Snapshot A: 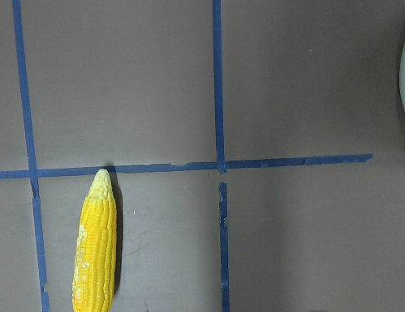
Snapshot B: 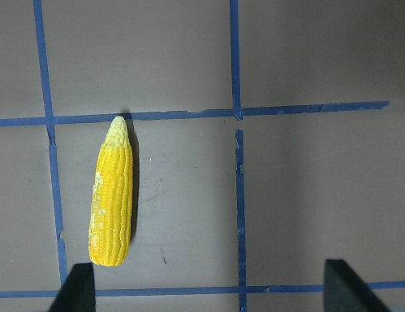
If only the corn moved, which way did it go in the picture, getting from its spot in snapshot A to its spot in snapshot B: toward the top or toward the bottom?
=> toward the top
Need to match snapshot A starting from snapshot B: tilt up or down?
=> up
